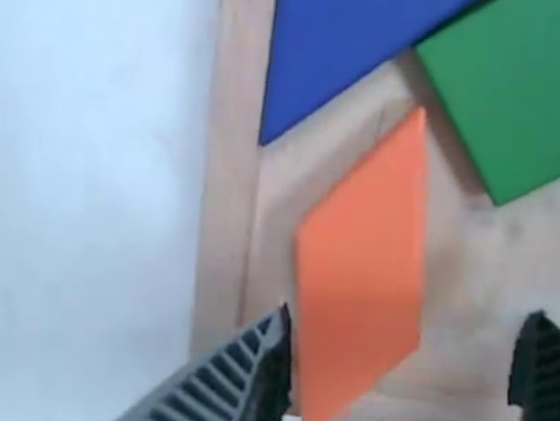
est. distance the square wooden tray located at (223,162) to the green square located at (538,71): 62 millimeters
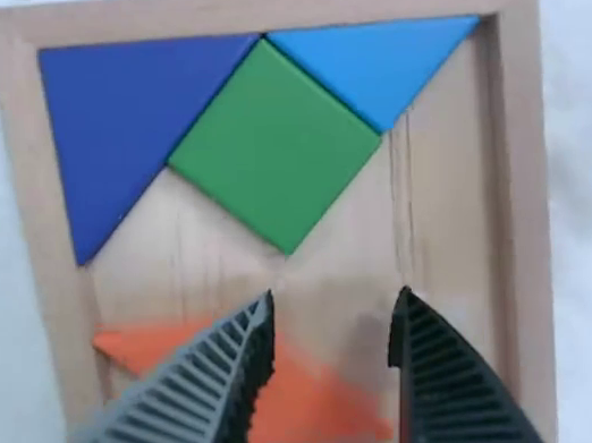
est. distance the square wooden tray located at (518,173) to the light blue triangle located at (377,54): 47 millimeters
